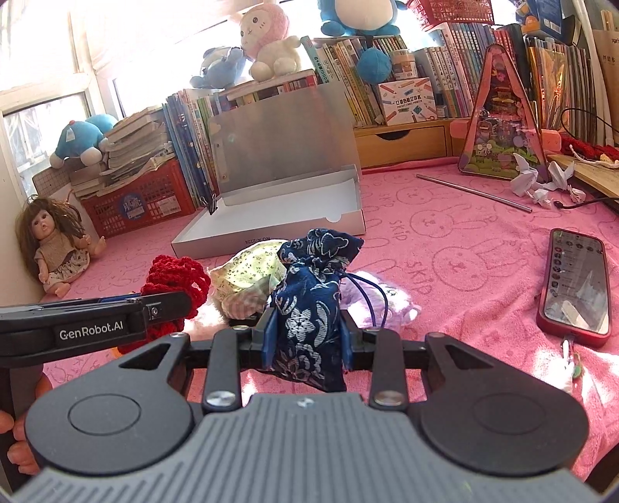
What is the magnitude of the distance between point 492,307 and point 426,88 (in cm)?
50.0

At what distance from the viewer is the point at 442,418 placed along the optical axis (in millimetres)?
46

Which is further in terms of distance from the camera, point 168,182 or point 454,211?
point 168,182

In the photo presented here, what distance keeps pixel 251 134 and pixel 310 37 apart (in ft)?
0.880

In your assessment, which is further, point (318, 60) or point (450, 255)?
point (318, 60)

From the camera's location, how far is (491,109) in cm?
38.9

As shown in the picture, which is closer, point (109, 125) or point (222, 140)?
point (222, 140)

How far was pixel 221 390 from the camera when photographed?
0.060 m

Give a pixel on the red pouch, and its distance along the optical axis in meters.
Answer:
(176, 277), 0.200 meters

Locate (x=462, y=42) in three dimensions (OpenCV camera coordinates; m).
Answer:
(0.353, -0.461, 0.459)

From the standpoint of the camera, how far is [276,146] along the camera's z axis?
591mm

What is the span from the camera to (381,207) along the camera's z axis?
437mm

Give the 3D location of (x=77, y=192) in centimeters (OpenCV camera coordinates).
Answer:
(-68.5, -15.9, 65.1)

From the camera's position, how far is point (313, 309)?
123mm

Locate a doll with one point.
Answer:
(54, 252)

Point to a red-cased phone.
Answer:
(577,286)

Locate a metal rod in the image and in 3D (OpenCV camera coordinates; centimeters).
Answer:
[474, 192], at (27.1, -8.7, 40.2)

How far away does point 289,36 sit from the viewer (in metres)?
0.571

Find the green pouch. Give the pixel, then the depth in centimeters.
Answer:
(248, 277), 24.3 centimeters

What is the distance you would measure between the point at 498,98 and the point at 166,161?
70.5 cm

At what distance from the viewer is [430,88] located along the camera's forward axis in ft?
1.656

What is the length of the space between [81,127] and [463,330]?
886 mm

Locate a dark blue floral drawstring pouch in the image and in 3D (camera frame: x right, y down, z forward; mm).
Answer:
(310, 306), at (2, 26, 124)
